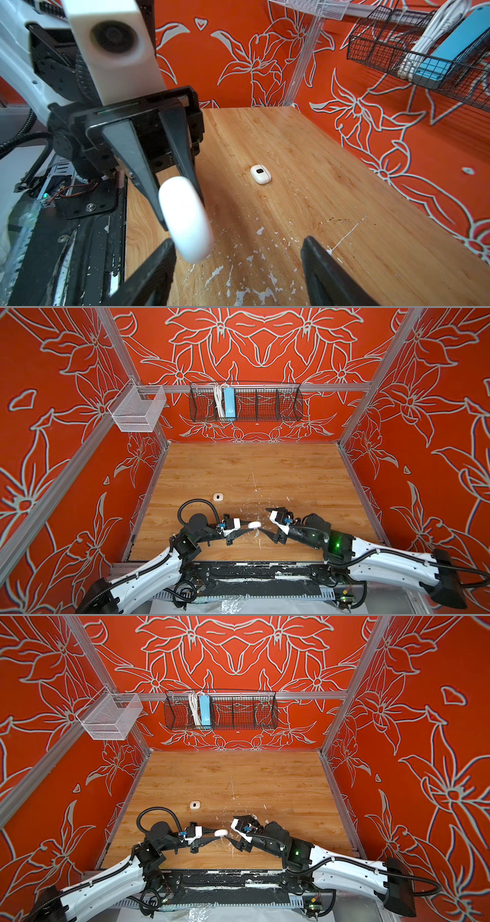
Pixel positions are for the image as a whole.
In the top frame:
(1) I'm about to grab the charging case near (185, 220). How wide is it? Answer in a sentence.
Solution: The width across the charging case near (185, 220) works out to 22 mm.
(2) Depth reading at the charging case near (185, 220)? Answer in a sentence.
Solution: The camera sees the charging case near (185, 220) at a depth of 94 mm.
